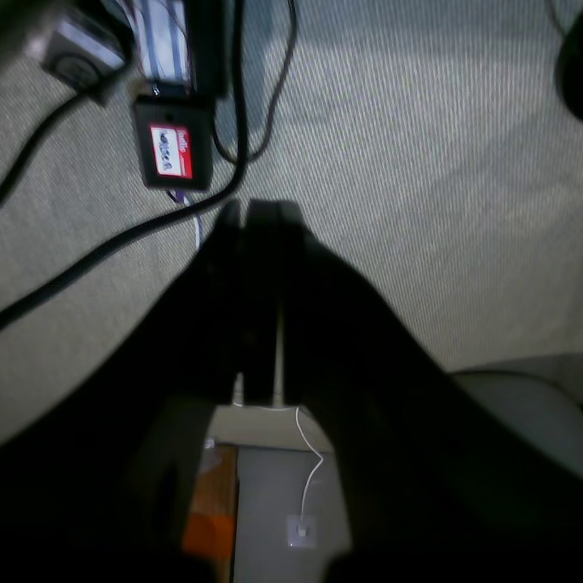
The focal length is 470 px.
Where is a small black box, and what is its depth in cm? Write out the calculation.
Pixel: (175, 119)
Endpoints: (173, 97), (173, 188)
Size in the image = 188 - 97 = 91 px
True size ~ 12.4 cm
Depth = focal length * true size / size in the image = 470 * 12.4 / 91 = 64.0 cm
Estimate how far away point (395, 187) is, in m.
0.749
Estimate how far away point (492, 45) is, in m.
0.602
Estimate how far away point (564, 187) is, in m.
0.744
